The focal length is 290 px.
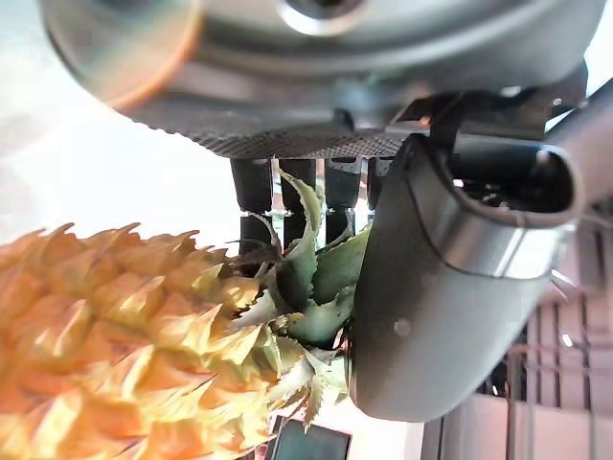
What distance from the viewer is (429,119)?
0.057 metres

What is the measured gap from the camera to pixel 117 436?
0.078m

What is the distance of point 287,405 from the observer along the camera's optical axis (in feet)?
0.323

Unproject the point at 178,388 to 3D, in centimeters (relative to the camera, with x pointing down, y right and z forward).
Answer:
(4.2, -4.0, 8.3)

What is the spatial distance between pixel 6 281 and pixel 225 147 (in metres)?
0.077

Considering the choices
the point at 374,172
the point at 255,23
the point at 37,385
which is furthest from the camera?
the point at 374,172

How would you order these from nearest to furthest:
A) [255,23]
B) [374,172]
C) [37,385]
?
1. [255,23]
2. [37,385]
3. [374,172]

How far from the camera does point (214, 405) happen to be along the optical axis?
87 mm

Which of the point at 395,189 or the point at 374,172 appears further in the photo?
the point at 374,172

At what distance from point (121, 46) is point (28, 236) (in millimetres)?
95

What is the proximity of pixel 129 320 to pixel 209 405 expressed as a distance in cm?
3.6

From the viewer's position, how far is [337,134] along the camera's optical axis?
2.47 inches

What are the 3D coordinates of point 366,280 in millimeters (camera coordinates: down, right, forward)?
(10, 12, 74)

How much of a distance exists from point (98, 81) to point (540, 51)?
0.071m

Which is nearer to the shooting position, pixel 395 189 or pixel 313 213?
pixel 395 189

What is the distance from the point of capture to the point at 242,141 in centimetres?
7.5

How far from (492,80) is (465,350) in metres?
0.053

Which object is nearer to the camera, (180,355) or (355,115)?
(355,115)

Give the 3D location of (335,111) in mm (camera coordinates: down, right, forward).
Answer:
(-24, 3, 54)

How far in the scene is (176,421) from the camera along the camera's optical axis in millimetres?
85

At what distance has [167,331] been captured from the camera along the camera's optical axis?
0.290 feet

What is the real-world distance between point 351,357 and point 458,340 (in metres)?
0.036

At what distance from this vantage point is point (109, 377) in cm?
8.0
